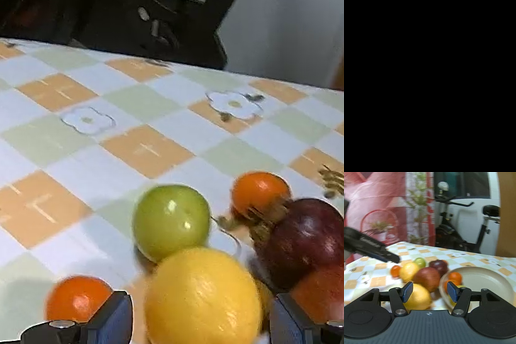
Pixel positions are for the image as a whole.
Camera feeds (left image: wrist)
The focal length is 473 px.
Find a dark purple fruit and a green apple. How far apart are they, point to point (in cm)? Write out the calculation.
Dark purple fruit: pixel (305, 241), depth ≈ 25.4 cm
Green apple: pixel (172, 220), depth ≈ 26.0 cm
Gap across the image ≈ 7.4 cm
Depth gap = 26.0 - 25.4 = 0.6 cm
Straight-line distance = sqrt(gap across the image^2 + depth gap^2) = sqrt(7.4^2 + 0.6^2) = 7.4 cm
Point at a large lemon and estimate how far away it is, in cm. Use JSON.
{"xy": [201, 317], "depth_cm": 20.2}
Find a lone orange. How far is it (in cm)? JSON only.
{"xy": [76, 297], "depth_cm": 20.9}
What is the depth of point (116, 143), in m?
0.366
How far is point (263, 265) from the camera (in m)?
0.267
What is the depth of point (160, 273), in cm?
21.8
